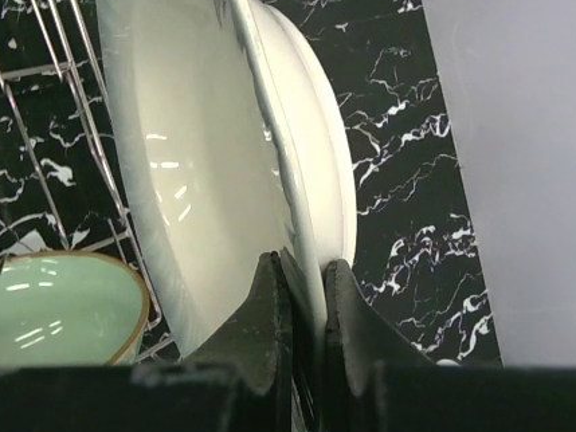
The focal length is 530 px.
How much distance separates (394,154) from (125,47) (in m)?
0.361

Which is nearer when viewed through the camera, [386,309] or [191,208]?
[191,208]

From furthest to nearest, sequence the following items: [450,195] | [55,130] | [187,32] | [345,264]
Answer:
[450,195]
[55,130]
[187,32]
[345,264]

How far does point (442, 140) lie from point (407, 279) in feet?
0.539

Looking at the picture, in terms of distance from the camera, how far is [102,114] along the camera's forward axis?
0.355 metres

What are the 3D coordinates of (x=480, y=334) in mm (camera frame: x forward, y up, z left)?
(639, -146, -237)

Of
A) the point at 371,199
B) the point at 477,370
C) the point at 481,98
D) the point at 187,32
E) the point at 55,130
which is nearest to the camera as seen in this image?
the point at 477,370

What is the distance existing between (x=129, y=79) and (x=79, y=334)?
129mm

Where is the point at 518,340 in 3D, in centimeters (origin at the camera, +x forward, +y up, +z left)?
(64.2, -15.5, -28.8)

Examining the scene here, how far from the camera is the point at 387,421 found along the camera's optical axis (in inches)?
1.26

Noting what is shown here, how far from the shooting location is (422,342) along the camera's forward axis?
569 millimetres

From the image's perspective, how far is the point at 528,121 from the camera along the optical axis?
52.3 centimetres

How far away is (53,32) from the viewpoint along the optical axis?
33.4 cm

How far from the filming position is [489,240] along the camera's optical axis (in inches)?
24.30

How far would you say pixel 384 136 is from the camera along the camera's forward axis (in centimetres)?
52.5

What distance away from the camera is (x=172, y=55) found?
20.9cm

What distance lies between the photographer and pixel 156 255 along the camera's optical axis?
25.8cm

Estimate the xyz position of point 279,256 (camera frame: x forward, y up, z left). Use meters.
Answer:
(0.134, -0.010, 0.002)

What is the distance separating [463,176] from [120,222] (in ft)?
1.336

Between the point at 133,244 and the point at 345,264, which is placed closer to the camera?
the point at 345,264

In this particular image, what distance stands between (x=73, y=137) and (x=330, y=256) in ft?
0.869

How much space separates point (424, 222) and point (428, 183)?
0.142 feet

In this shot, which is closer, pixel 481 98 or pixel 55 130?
pixel 55 130
